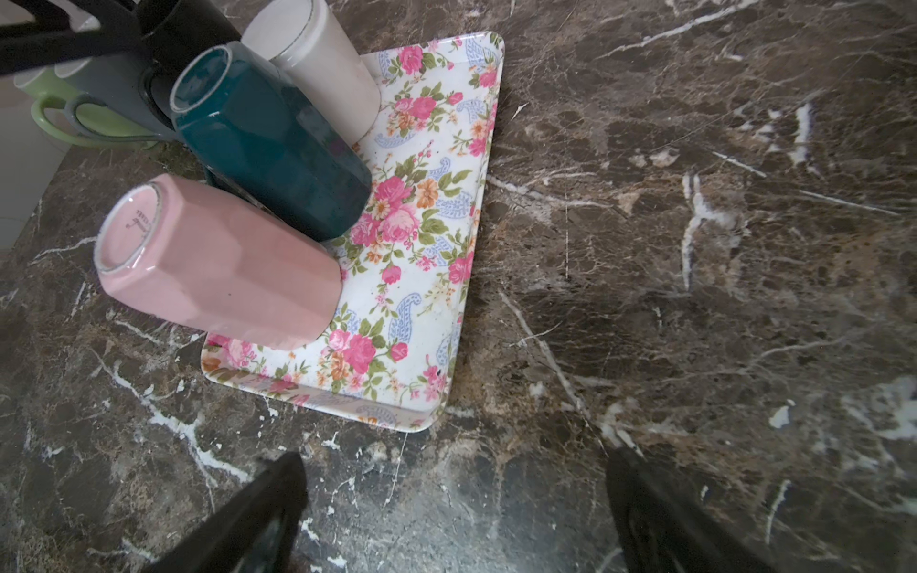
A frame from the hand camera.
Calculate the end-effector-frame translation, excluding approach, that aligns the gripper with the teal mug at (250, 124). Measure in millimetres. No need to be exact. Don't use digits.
left by one hundred sixteen millimetres, up by eighty-two millimetres
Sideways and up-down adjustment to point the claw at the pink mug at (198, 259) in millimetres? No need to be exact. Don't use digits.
left by one hundred twenty-eight millimetres, up by twenty-six millimetres
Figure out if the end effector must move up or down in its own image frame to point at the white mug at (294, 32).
up
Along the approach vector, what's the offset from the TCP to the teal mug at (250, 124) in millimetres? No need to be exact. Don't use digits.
one hundred forty-one millimetres
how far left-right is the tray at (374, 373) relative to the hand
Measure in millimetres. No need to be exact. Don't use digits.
left by fifty-five millimetres
